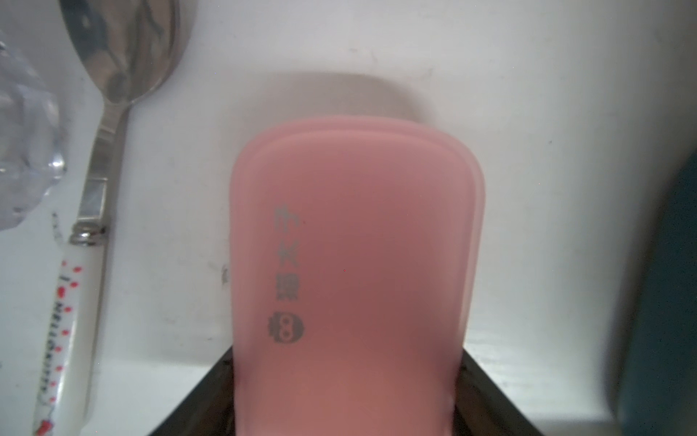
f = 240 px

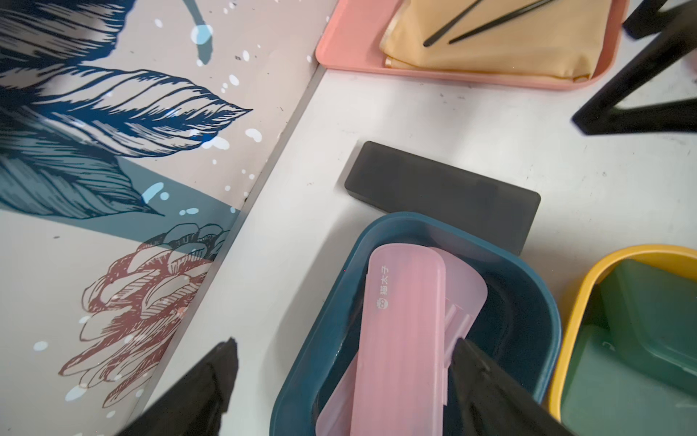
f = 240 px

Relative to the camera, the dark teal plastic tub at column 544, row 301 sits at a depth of 17.5 cm.
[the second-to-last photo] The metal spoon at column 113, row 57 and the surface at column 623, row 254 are 17.2 cm apart.
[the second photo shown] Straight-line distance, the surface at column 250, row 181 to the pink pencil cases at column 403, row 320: 31.9 cm.
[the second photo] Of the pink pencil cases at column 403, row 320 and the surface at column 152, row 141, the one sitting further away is the surface at column 152, row 141.
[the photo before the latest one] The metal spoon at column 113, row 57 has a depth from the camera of 6.8 cm.
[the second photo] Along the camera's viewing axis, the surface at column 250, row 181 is 41.5 cm out.
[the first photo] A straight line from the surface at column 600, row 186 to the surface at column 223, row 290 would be 13.4 cm long.
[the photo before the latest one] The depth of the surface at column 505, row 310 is 9.0 cm.
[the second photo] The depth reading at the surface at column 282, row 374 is 29.0 cm.
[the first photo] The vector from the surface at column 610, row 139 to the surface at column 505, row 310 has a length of 6.3 cm.
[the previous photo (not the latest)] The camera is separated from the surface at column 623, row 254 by 8.5 cm.
